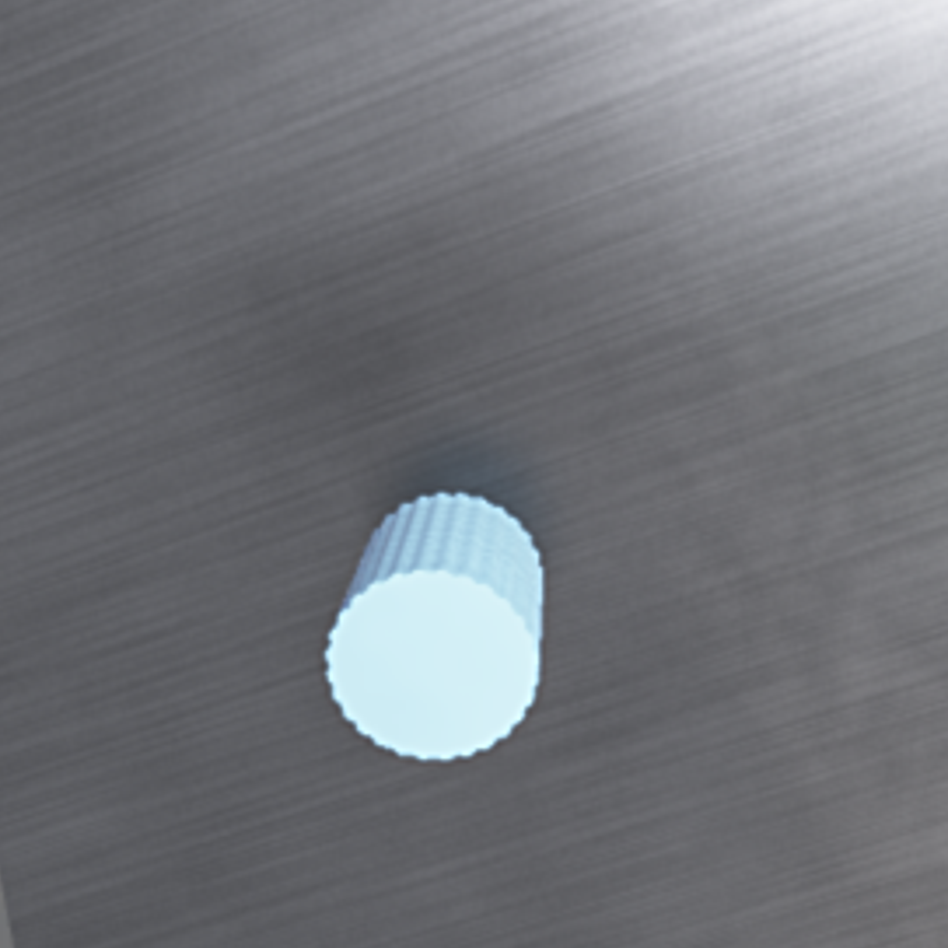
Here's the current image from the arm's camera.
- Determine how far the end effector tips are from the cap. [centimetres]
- 5.5cm, roughly.
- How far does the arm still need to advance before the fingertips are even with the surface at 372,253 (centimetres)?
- Around 8.0cm to go.
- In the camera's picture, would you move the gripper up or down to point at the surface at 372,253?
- Up, toward the surface at 372,253.
